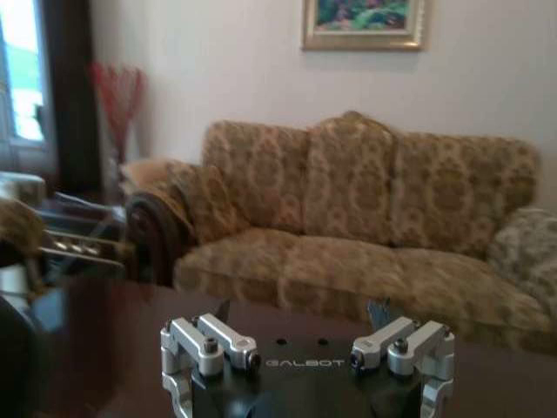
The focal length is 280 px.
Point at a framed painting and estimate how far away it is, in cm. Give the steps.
Pixel: (352, 25)
Edges: (304, 25), (425, 25)
Apparent size = 425 − 304 = 121 px
Physical size ≈ 80.7 cm
Distance = focal length × physical size ÷ apparent size = 280 × 80.7 ÷ 121 = 186.7 cm
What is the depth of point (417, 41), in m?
1.877
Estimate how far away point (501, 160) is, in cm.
158.1
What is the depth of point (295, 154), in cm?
186.9
